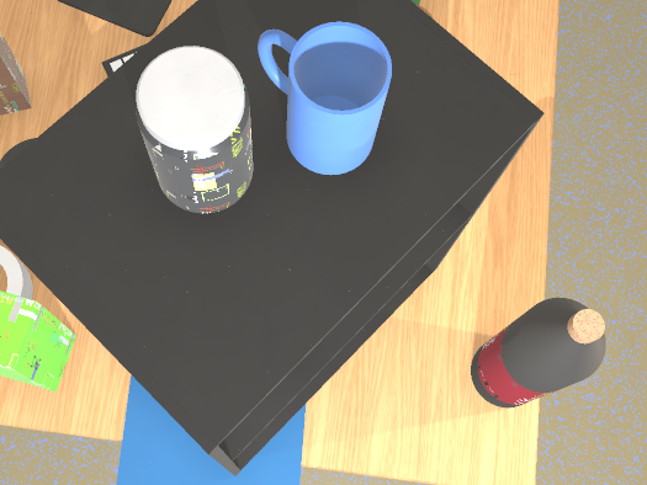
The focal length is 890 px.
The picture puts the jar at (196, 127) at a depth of 0.545 metres.
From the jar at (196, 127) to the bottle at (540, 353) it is 0.487 metres.
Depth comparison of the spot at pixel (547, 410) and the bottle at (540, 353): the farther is the spot at pixel (547, 410).
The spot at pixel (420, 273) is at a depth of 1.159 metres.
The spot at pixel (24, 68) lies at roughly 1.221 metres from the camera.
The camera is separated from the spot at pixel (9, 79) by 1.118 metres.
